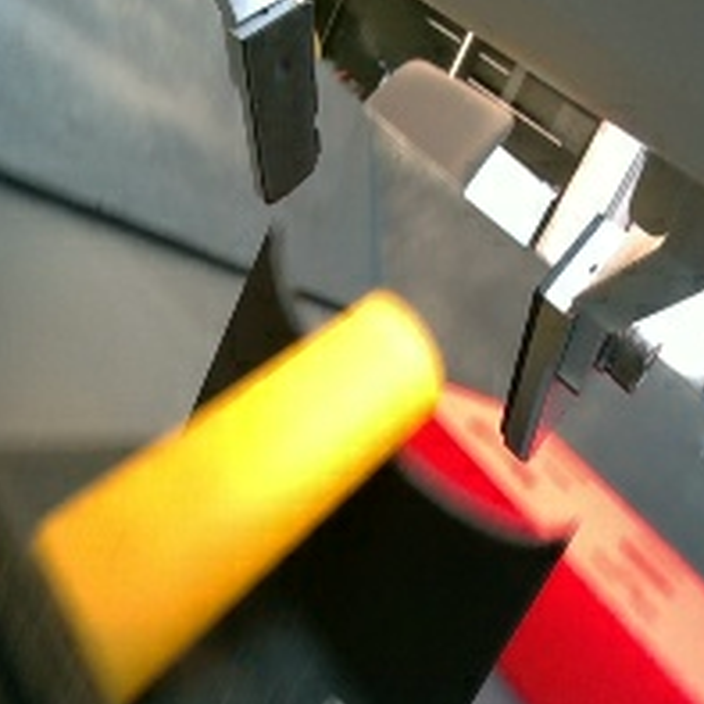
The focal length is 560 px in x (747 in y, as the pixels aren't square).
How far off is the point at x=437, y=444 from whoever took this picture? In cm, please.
26
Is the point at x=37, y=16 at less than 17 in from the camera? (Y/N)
Y
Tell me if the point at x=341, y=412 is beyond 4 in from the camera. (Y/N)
Y
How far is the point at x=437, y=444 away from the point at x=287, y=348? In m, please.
0.11
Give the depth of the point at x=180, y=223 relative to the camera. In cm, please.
38
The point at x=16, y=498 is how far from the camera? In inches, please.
5
